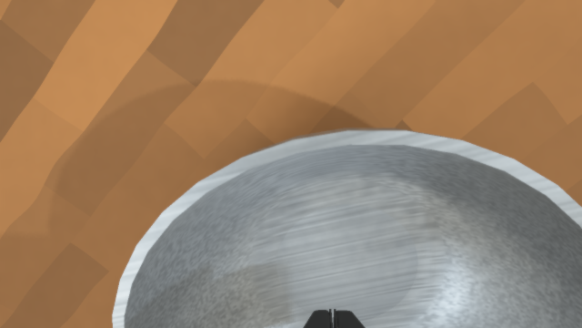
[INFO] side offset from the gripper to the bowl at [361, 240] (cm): 1.2 to the right
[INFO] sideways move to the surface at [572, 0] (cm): 6.8 to the right
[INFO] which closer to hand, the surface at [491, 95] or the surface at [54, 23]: surface at [491, 95]
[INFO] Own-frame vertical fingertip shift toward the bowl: up
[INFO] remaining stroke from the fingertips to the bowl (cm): 2.6
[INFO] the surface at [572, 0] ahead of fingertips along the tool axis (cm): 3.2
